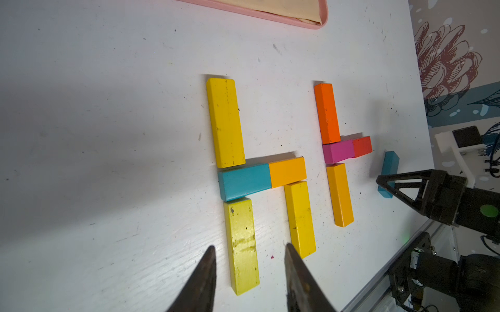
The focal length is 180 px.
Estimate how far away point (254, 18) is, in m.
0.235
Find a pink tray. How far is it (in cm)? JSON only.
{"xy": [302, 24], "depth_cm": 26.8}
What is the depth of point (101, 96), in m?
0.149
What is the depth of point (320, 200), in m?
0.273
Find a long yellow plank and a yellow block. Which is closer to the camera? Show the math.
Long yellow plank: at (295, 190), depth ≈ 23.0 cm
Yellow block: at (221, 88), depth ≈ 18.9 cm
Compare the depths: 18.9 < 23.0
Closer: yellow block
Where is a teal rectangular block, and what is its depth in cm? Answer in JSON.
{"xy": [240, 182], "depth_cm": 19.1}
